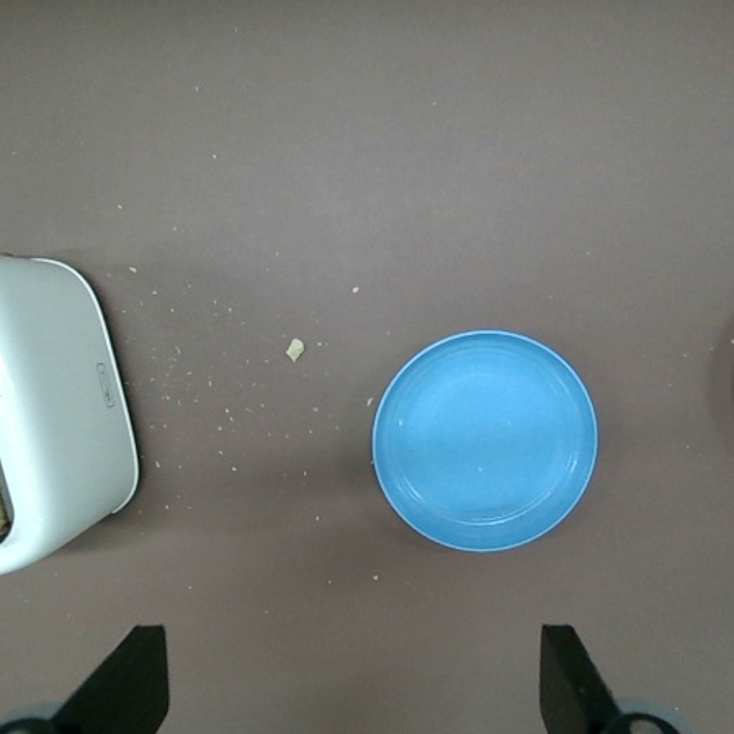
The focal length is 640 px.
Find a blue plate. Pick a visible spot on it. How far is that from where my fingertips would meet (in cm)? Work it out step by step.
Where the fingertips would meet: at (356, 638), depth ≈ 16.4 cm
Blue plate: at (486, 438), depth ≈ 57.4 cm
Ahead = object depth − fingertip depth = 57.4 − 16.4 = 41.0 cm
Right of the fingertips ≈ 9.2 cm
Down from the fingertips ≈ -2.6 cm
Distance = √(ahead² + right² + down²) = √(41.0² + 9.2² + (-2.6)²) = 42.1 cm
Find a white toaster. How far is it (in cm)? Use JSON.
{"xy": [49, 376], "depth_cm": 44.4}
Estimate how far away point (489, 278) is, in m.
0.56
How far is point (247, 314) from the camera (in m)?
0.56
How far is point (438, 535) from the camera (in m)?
0.58
